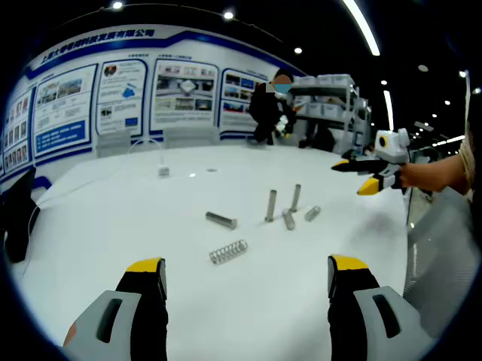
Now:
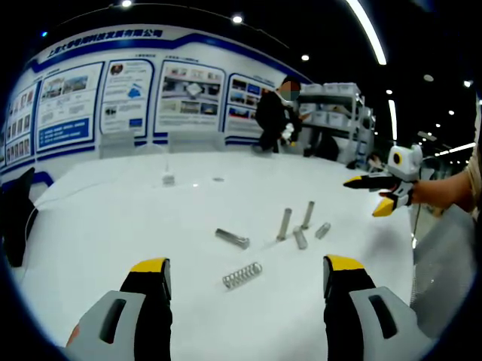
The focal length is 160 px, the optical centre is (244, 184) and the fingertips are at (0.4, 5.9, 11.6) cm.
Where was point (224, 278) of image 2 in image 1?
[211, 254]
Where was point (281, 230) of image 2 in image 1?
[268, 211]
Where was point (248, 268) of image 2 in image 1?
[234, 245]
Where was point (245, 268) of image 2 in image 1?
[231, 245]
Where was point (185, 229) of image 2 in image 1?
[178, 214]
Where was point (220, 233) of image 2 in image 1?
[210, 215]
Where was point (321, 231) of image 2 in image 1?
[311, 214]
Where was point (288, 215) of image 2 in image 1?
[274, 196]
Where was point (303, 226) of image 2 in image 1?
[292, 208]
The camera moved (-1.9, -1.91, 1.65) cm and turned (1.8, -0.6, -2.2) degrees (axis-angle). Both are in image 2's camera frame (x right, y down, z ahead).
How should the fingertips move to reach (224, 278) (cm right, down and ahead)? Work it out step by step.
Match in image 1: (211, 254)
Lens distortion: too large to triangulate
Depth ≈ 16.6 cm
Right of the camera ≈ -2.4 cm
Down from the camera ≈ 11.2 cm
From the fingertips = (right, down, depth) - fingertips = (-2.4, 11.2, 16.6) - (0.4, 5.9, 11.6) = (-2.8, 5.3, 5.0) cm
Between the fingers? no
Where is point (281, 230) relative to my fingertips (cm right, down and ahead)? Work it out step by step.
Match in image 1: (268, 211)
Lens distortion: too large to triangulate
Depth ≈ 25.5 cm
Right of the camera ≈ 6.1 cm
Down from the camera ≈ 7.7 cm
From the fingertips = (right, down, depth) - fingertips = (6.1, 7.7, 25.5) - (0.4, 5.9, 11.6) = (5.7, 1.8, 13.9) cm
Between the fingers? no
